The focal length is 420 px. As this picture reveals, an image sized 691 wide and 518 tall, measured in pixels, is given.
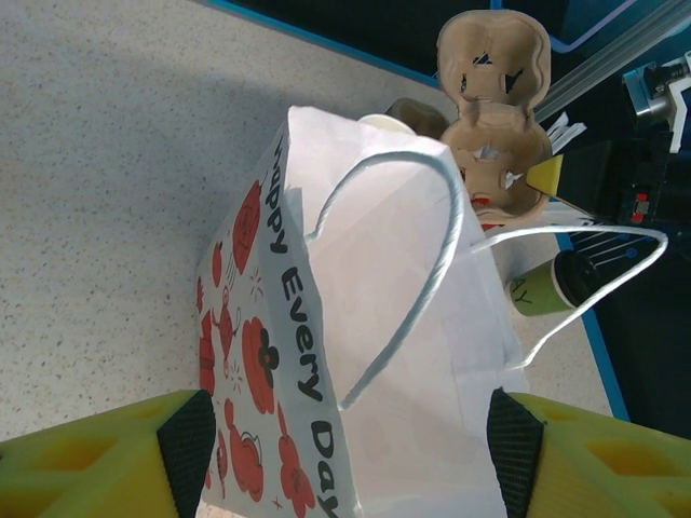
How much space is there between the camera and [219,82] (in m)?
0.527

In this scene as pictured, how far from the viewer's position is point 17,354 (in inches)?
13.02

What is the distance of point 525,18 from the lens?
0.384 meters

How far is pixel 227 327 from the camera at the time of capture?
288mm

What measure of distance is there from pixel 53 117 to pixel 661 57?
93.8 cm

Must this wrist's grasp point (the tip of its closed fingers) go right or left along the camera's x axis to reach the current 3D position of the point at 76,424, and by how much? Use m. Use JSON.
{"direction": "left", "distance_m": 0.048}

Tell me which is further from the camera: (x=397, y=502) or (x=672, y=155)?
(x=672, y=155)

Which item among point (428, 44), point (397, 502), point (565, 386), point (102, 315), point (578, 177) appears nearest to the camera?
point (397, 502)

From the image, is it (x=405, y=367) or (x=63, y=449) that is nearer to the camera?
(x=63, y=449)

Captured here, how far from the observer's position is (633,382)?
745mm

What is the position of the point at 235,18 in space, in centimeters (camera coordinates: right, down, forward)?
(-15.3, -33.4, 58.1)

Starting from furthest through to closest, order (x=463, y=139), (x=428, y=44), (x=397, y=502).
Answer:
(x=428, y=44) → (x=463, y=139) → (x=397, y=502)

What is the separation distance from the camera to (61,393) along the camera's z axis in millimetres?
336

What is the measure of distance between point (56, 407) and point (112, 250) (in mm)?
141

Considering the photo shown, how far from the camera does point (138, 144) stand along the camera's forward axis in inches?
17.48

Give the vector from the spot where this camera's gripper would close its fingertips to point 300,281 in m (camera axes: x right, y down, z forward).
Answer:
(-0.022, -0.024, 0.099)

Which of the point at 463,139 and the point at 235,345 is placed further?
the point at 463,139

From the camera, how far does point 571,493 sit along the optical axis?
0.061 m

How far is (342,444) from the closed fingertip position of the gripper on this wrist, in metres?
0.084

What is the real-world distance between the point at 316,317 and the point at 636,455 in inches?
5.17

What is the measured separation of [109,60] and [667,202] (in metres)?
0.553

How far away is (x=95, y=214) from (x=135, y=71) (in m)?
0.185

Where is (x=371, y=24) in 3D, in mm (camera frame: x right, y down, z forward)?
(43, -378, 674)

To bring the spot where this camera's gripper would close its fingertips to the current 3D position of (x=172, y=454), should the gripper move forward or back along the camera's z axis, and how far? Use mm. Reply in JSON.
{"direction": "back", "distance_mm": 19}

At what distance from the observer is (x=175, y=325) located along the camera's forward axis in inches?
15.74

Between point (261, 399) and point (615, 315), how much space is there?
774 millimetres

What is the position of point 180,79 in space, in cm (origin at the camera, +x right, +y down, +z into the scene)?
(-19.7, -21.4, 49.9)
